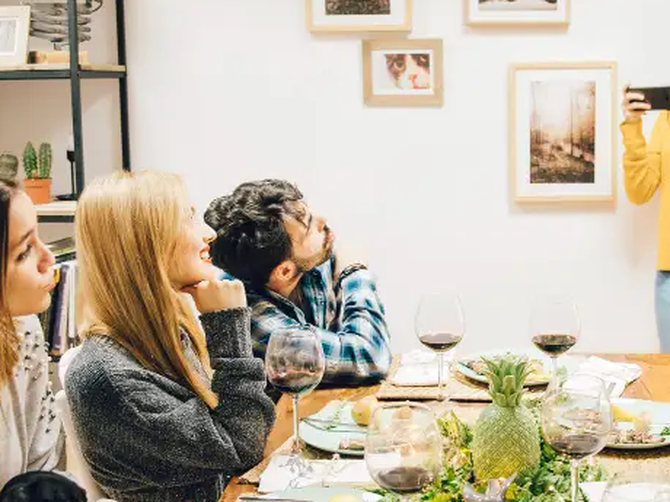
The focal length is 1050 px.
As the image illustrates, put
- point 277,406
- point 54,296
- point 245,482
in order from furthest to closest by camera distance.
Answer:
point 54,296
point 277,406
point 245,482

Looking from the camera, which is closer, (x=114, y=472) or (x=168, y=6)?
(x=114, y=472)

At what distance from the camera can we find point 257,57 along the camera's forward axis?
11.9 feet

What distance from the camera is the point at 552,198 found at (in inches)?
140

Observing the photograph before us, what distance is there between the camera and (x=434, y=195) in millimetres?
3625

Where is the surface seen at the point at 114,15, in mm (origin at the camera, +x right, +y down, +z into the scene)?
(-749, -809, 3690)

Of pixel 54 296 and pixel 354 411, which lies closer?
pixel 354 411

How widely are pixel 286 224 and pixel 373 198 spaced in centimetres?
135

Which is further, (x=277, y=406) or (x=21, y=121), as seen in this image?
(x=21, y=121)

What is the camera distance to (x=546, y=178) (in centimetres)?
355

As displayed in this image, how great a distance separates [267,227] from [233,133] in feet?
4.72

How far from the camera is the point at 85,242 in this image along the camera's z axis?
1.87m

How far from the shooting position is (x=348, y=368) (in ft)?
7.39

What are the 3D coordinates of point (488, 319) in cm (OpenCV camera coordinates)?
(53, 24, 363)

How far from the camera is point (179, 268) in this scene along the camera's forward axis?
190cm

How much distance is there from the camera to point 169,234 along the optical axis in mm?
1859

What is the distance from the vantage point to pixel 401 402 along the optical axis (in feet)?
6.84

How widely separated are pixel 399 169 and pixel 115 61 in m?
1.05

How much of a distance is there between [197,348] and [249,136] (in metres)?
1.75

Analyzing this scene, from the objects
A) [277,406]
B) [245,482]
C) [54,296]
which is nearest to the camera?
[245,482]

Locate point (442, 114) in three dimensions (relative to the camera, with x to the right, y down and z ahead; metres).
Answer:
(0.37, -0.47, 3.58)

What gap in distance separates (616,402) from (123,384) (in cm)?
88

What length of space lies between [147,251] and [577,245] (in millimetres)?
2076
